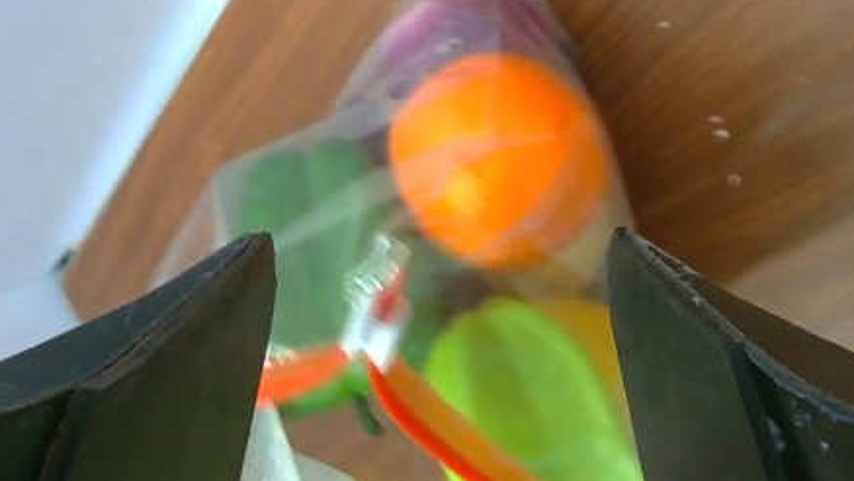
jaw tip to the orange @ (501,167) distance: 10.2 cm
